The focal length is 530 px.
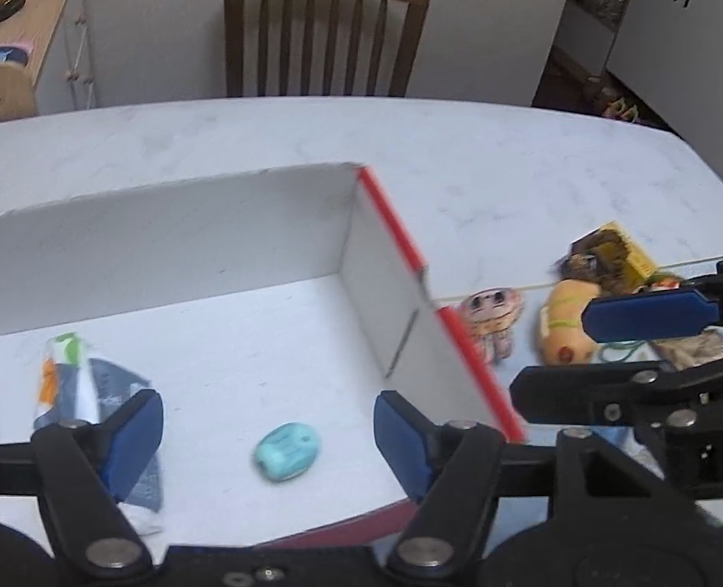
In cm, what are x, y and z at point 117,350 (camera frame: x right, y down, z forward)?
(-16.5, 4.0, 33.3)

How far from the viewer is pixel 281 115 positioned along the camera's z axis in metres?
0.55

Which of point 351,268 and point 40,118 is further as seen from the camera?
point 40,118

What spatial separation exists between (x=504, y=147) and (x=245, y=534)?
19.88 inches

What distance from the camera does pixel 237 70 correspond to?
102.7 centimetres

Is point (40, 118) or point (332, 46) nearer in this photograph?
point (40, 118)

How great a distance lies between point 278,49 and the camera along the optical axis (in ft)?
3.50

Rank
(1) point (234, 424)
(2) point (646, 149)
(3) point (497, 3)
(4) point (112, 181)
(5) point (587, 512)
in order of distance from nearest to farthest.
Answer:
1. (5) point (587, 512)
2. (1) point (234, 424)
3. (4) point (112, 181)
4. (2) point (646, 149)
5. (3) point (497, 3)

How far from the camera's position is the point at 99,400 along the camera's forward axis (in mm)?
271

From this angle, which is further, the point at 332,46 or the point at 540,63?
the point at 540,63

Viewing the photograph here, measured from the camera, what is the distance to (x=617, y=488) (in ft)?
0.27

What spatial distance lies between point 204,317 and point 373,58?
96.2 centimetres

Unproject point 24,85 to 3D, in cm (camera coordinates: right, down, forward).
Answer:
(-36.6, -23.4, 46.7)

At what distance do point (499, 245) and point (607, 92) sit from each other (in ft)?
8.22

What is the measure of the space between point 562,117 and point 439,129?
22.8 cm

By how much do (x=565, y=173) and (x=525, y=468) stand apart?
22.37 inches

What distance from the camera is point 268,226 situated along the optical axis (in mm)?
348

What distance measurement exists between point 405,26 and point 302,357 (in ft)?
3.16

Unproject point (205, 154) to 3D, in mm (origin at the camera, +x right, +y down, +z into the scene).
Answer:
(-150, -137, 489)

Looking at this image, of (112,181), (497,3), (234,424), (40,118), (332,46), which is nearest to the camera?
(234,424)

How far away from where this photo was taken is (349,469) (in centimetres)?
31.5

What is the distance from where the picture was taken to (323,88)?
117.0 centimetres

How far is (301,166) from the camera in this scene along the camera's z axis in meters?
0.32
